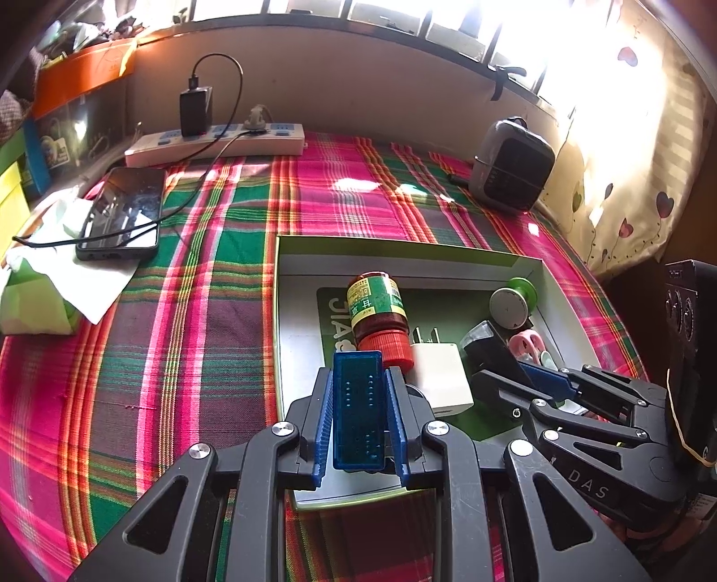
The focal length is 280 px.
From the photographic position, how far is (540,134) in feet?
1.439

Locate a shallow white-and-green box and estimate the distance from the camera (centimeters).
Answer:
(403, 244), 18.4 centimeters

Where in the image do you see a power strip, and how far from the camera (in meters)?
[215, 143], 0.268 meters

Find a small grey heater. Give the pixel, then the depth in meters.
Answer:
(516, 170), 0.305 meters

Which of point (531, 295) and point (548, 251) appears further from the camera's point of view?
point (548, 251)

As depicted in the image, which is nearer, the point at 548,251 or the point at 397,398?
the point at 397,398

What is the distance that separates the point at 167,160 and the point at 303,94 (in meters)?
0.257

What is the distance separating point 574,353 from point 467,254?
0.445 ft

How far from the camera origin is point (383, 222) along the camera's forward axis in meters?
0.256

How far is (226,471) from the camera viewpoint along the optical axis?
2.44 inches

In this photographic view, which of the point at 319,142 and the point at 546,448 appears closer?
the point at 546,448

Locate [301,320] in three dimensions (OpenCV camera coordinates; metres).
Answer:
(-0.034, 0.010, 0.167)

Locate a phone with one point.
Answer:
(121, 215)

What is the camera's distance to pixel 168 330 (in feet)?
0.464

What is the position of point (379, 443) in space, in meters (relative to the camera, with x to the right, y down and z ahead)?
(0.009, 0.058, 0.104)

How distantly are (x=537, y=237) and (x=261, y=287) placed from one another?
1.294ft

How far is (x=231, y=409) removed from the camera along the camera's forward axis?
0.410ft

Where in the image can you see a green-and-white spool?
(513, 302)

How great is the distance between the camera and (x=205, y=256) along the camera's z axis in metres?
0.180

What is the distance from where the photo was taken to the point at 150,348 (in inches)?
5.14

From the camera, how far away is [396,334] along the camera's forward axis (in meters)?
0.141

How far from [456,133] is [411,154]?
0.450 ft

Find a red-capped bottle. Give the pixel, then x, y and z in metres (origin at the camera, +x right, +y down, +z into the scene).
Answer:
[377,309], at (0.010, 0.003, 0.147)
